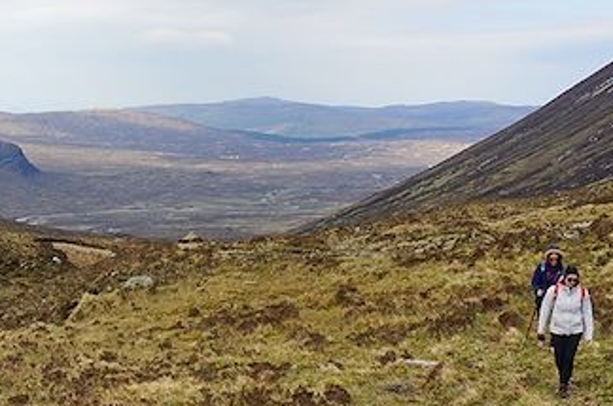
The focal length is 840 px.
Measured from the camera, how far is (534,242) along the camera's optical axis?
42.6 metres

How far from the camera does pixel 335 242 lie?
56.2 metres

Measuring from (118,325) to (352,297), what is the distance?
1098cm

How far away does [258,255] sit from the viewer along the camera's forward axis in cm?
5145

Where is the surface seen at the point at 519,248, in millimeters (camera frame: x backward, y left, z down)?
(-42304, -9724, 2260)

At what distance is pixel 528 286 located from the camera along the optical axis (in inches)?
1394

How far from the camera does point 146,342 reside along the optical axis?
35.0 m

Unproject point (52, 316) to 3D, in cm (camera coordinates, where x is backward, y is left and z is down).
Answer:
(-4165, 1315, 592)

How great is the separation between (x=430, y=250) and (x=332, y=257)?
216 inches

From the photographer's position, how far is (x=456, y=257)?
1708 inches

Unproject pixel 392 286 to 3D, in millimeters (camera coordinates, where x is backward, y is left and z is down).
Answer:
(-40083, -3795, 3921)

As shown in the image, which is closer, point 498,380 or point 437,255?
point 498,380

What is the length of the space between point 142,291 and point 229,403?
2050 centimetres

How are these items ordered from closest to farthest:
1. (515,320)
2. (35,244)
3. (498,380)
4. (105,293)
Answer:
(498,380) < (515,320) < (105,293) < (35,244)

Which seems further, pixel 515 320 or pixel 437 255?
pixel 437 255

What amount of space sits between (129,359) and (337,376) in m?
9.28

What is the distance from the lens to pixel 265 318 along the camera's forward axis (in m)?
37.1

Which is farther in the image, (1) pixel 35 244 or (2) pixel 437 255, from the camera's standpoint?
(1) pixel 35 244

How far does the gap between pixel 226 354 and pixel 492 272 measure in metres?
13.0

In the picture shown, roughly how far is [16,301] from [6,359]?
15364 mm

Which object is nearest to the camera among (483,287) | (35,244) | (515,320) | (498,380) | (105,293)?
(498,380)

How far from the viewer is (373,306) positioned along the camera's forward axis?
120 ft

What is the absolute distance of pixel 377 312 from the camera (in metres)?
35.6
